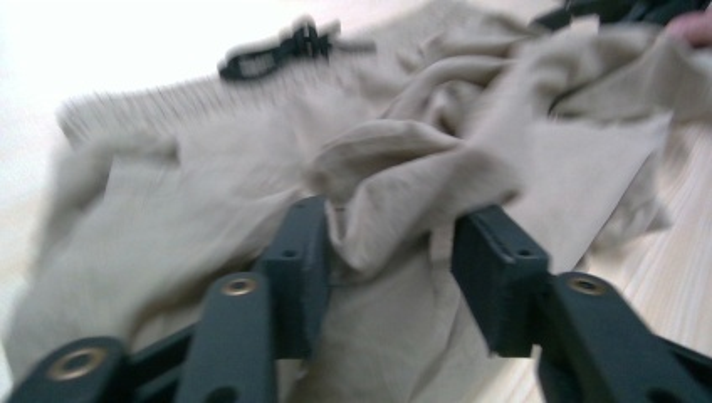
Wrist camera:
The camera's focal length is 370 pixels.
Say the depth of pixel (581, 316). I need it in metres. 0.063 m, roughly.
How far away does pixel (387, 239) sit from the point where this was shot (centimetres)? Its depth is about 11.2 cm.
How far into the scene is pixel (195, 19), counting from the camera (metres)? Looks like 0.281 m.
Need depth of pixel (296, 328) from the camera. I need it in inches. Its depth is about 3.0 in.
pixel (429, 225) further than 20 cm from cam no
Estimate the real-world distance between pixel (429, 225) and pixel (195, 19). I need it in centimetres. approx 26.6 cm
